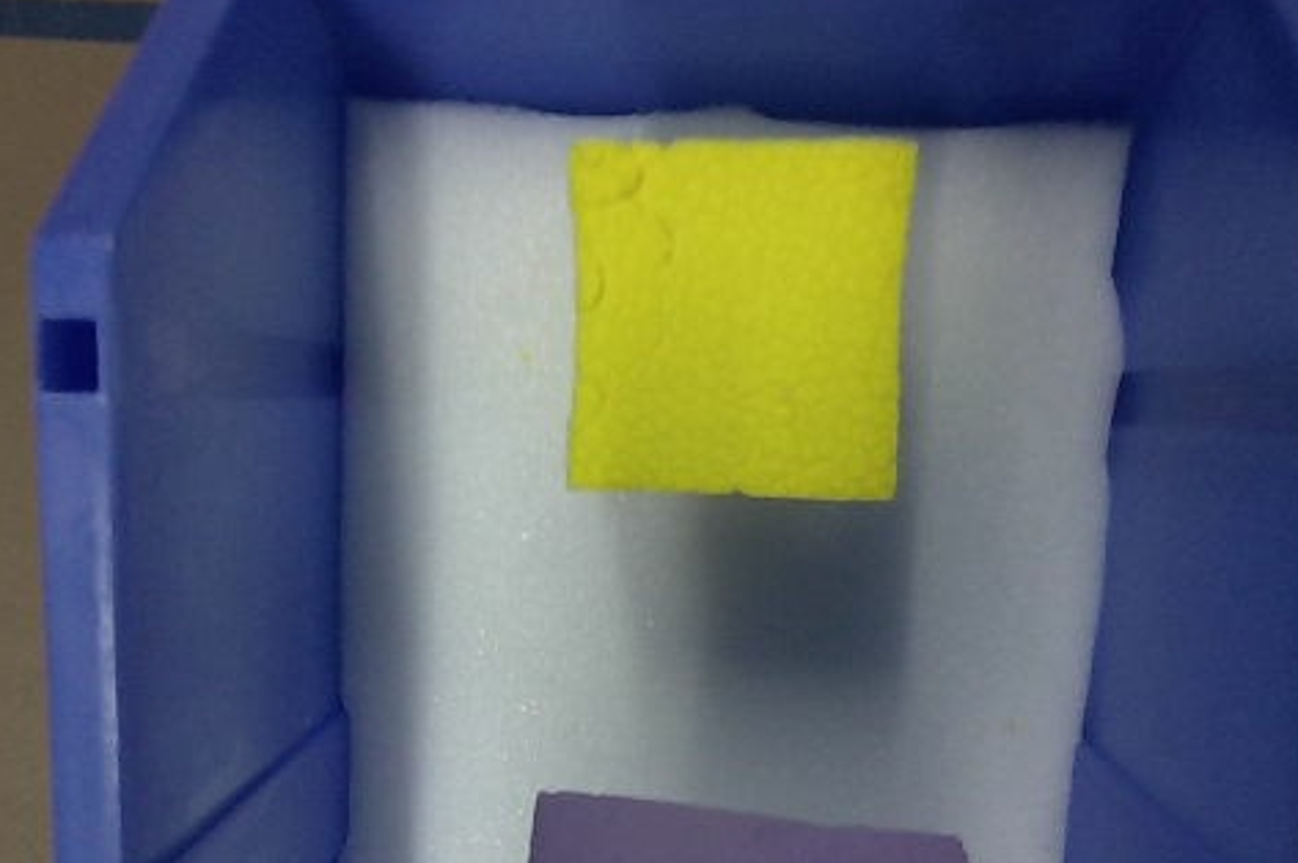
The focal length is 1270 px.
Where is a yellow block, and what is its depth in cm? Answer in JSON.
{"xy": [738, 259], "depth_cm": 21.5}
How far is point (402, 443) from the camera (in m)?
0.282
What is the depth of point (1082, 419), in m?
0.277
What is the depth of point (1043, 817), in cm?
28.9
